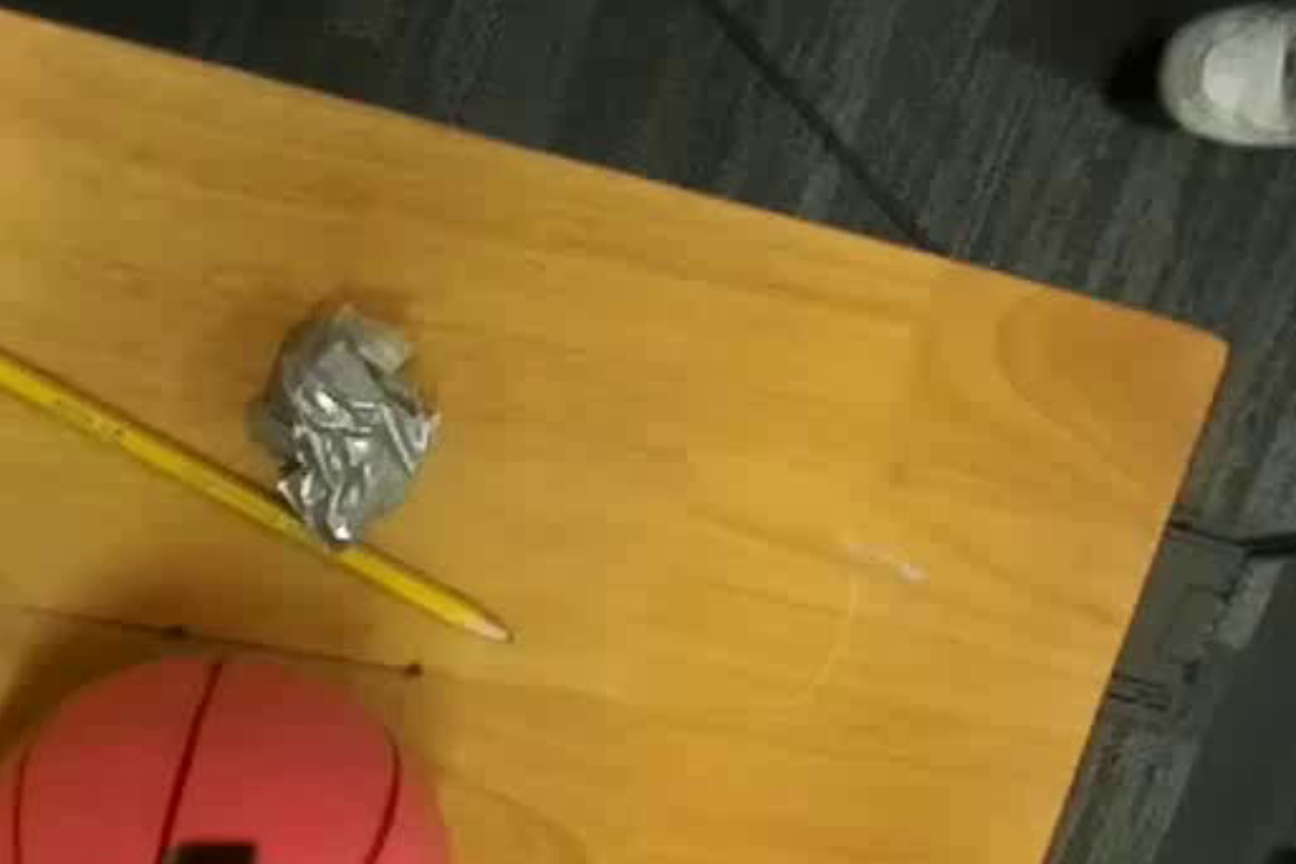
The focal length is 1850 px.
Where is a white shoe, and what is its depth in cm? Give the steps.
Location: (1251, 79)
Edge pixels: (1264, 6), (1264, 147)
Apparent size = 147 - 6 = 141 px
Actual size ~ 10.0 cm
Depth = focal length * actual size / apparent size = 1850 * 10.0 / 141 = 131.2 cm
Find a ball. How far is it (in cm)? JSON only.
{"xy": [208, 749], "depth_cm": 41.4}
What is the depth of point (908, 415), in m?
0.533
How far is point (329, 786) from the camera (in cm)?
41.8
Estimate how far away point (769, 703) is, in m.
0.553
